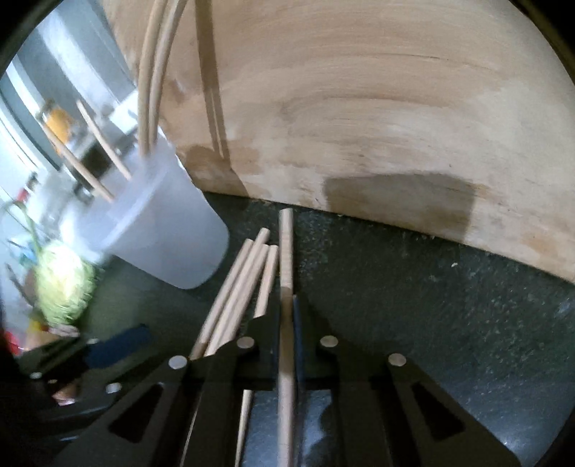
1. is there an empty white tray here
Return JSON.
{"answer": false}
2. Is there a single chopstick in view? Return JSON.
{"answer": true}
